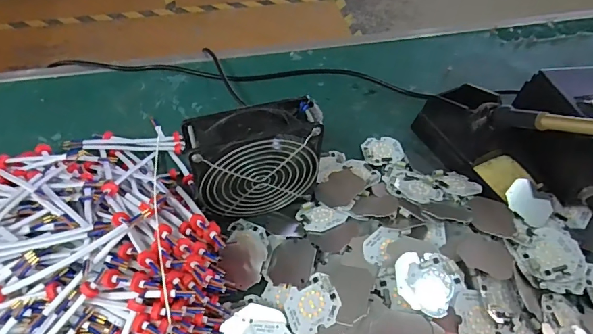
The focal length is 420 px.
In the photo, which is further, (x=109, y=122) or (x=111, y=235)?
(x=109, y=122)

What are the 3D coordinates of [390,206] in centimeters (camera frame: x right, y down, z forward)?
(9.2, 3.9, 40.8)

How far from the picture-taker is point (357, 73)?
0.586 metres

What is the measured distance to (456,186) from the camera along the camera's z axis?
44.1 centimetres

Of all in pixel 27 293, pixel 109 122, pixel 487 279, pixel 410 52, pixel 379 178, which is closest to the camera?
pixel 27 293

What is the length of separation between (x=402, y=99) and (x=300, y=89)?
0.448 feet

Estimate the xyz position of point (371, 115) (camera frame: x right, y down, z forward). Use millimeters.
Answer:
(97, -66, 535)

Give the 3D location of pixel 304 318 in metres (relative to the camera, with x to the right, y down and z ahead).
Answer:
(0.006, 0.126, 0.346)

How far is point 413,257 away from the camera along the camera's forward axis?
0.356 m

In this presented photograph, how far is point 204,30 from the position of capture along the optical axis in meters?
1.796

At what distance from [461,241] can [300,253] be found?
15.2cm

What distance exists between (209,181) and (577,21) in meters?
0.674

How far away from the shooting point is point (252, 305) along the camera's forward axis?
363 mm

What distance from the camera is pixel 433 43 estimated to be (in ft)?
2.090

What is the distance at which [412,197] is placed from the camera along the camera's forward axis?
0.417 meters

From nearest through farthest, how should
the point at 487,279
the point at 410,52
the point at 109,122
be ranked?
the point at 487,279 < the point at 109,122 < the point at 410,52

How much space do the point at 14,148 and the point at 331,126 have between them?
0.376 meters

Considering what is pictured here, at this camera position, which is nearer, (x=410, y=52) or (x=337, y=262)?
(x=337, y=262)

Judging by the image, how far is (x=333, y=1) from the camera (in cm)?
204.7

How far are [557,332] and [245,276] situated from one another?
27.7cm

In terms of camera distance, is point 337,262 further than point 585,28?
No

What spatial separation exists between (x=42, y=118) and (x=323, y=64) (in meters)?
0.371

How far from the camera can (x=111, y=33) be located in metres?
1.803
